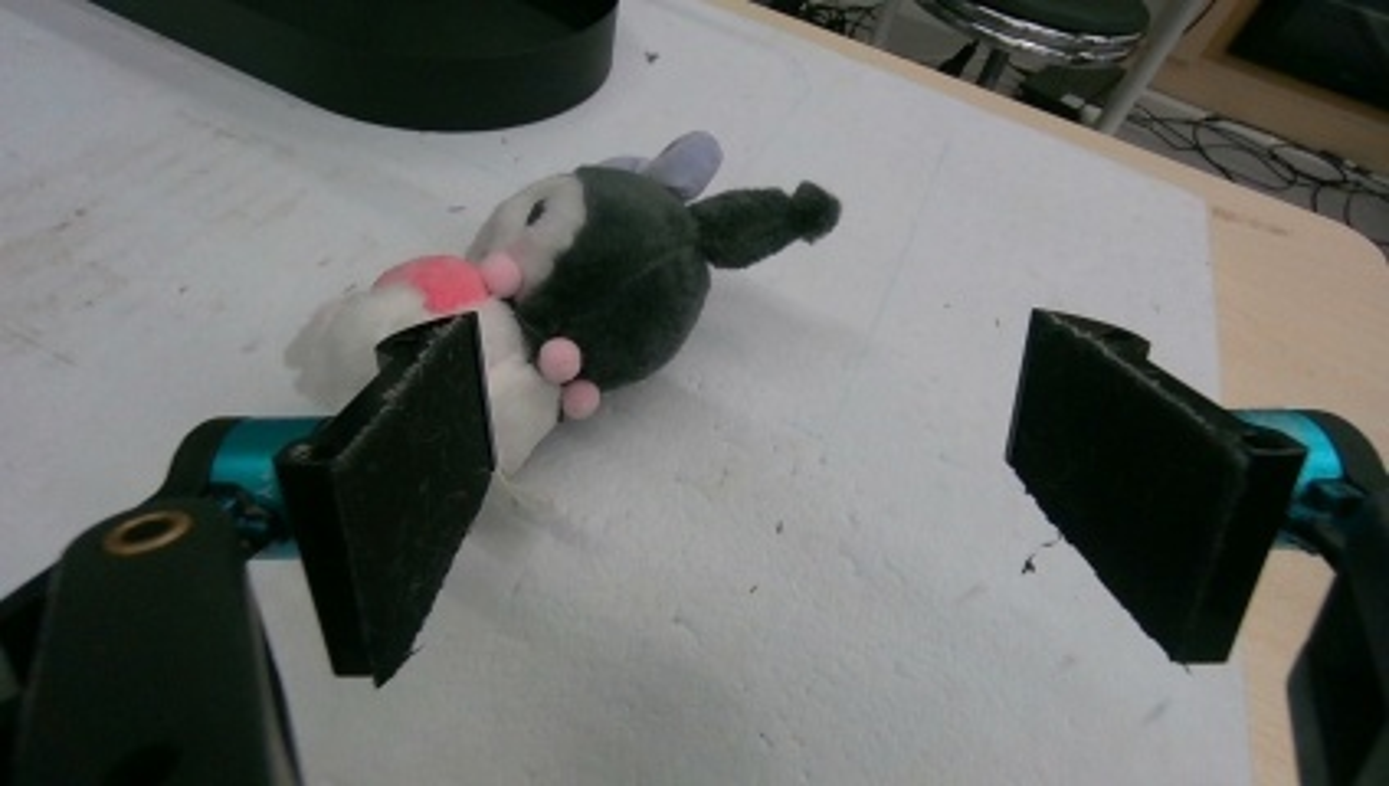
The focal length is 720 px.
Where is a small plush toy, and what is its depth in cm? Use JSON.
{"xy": [581, 270], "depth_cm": 16.0}
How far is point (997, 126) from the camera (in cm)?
35.7
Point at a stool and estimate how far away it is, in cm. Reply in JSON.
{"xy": [1072, 34], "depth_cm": 87.4}
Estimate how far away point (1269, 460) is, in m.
0.068
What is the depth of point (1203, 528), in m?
0.073
